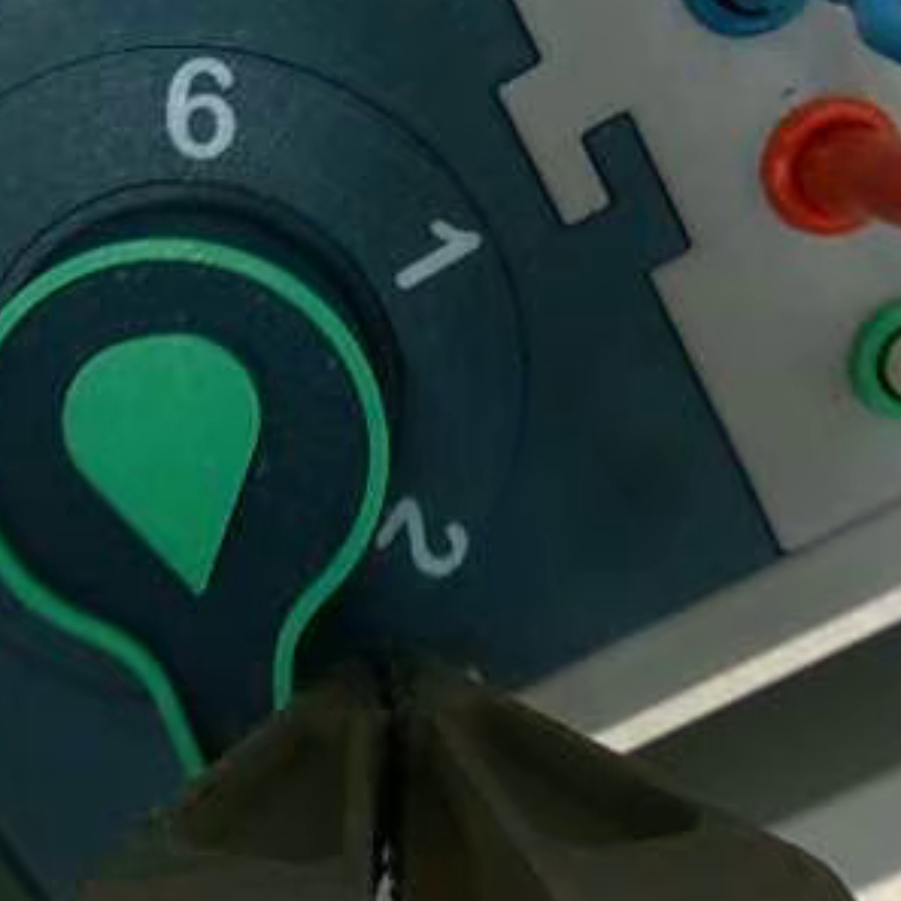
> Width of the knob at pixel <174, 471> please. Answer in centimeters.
4.1 cm.
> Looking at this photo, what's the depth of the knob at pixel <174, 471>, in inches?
4.8 in.
